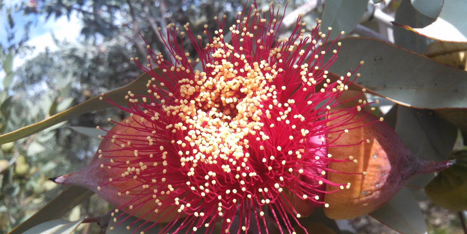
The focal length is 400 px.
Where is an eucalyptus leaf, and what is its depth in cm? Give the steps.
Pixel: (425, 138)
Opposite edges: (418, 109), (433, 177)
Apparent size = √((433 − 418)² + (177 − 109)²) = 70 px
Real size ≈ 2.0 cm
Depth = focal length × real size / apparent size = 400 × 2.0 / 70 = 11.4 cm
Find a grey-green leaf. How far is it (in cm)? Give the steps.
Pixel: (89, 131)
Opposite edges: (69, 127), (106, 133)
Apparent size = √((106 − 69)² + (133 − 127)²) = 37 px
Real size ≈ 1.3 cm
Depth = focal length × real size / apparent size = 400 × 1.3 / 37 = 14.1 cm
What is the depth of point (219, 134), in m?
0.100
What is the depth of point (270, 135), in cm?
10.2
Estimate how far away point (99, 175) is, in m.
0.105
